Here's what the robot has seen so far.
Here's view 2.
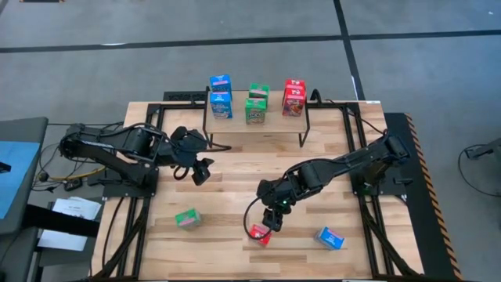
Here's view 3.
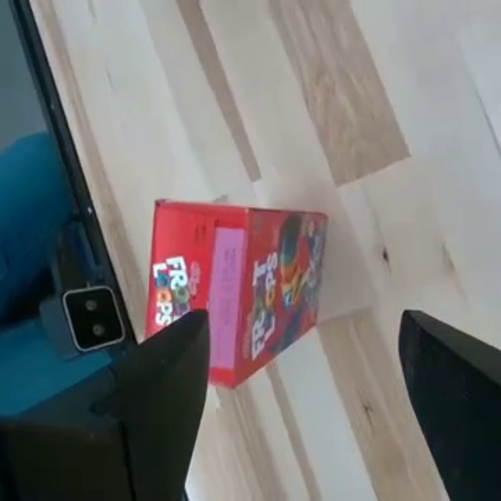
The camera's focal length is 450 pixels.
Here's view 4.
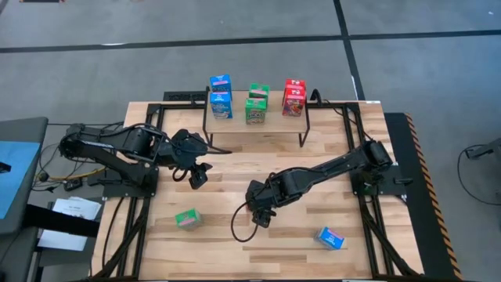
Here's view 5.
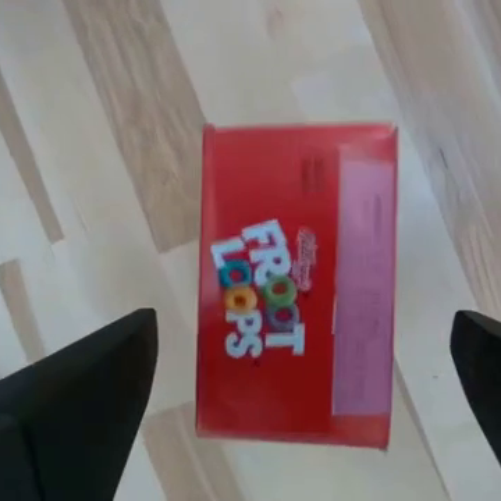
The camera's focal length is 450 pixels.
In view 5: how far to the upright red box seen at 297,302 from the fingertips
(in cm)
1.3 centimeters
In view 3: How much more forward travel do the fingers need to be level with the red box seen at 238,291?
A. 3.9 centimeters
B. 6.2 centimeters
B
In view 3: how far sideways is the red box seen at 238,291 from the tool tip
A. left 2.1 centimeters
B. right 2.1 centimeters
A
